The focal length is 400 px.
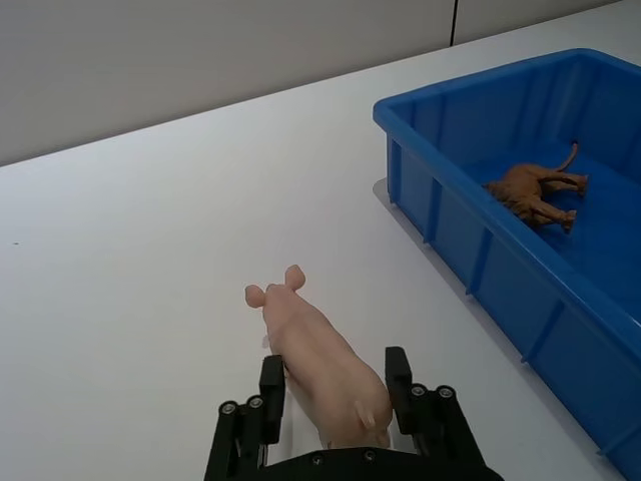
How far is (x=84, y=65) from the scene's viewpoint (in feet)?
1.174

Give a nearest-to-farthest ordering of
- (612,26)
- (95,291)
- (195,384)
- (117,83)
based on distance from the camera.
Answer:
(195,384) → (95,291) → (117,83) → (612,26)

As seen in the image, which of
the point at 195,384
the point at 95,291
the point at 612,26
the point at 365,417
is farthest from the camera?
the point at 612,26

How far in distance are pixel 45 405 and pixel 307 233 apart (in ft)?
0.558

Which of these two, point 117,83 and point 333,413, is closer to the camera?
point 333,413

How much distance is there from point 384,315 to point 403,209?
0.286ft

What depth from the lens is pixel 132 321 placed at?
0.225 meters

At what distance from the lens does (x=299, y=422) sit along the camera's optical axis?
0.176 metres

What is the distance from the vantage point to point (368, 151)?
34.0cm

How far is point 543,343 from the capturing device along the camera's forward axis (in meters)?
0.173

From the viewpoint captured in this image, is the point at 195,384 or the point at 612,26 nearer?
the point at 195,384

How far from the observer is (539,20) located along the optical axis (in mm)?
544

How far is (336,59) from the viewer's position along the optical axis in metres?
0.456

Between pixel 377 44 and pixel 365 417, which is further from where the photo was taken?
pixel 377 44

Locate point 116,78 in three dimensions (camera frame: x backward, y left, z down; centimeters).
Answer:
(-37.5, 19.7, -14.9)

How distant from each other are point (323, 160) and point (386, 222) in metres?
0.094

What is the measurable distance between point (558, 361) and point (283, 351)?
0.117 metres

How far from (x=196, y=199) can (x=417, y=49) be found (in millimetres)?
351

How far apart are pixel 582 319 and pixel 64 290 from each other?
27.4 cm

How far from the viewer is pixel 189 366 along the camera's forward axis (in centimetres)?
20.2

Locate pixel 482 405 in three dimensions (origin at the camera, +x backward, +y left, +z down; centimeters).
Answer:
(-17.9, -7.3, 7.8)

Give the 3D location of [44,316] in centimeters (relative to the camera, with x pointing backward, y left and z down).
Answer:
(-23.1, 16.4, 4.8)

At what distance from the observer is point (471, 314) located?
0.215 meters
